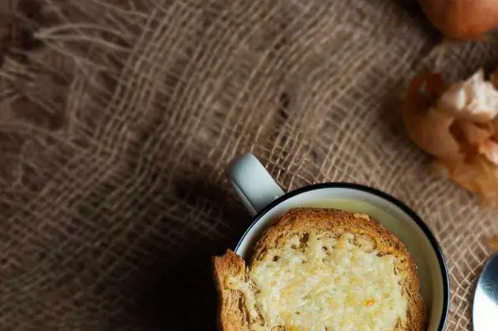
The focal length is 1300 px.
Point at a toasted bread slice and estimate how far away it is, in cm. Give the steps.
Position in the image: (320, 295)
Edges: (220, 297), (419, 292)
Span in the image = sqrt((419 - 220)^2 + (297 - 292)^2) = 199 px
Real span: about 9.2 cm
Depth = focal length * real span / span in the image = 1300 * 9.2 / 199 = 60.1 cm
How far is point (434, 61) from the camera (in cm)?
67.9
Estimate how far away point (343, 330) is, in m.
0.597
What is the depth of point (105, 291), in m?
0.644
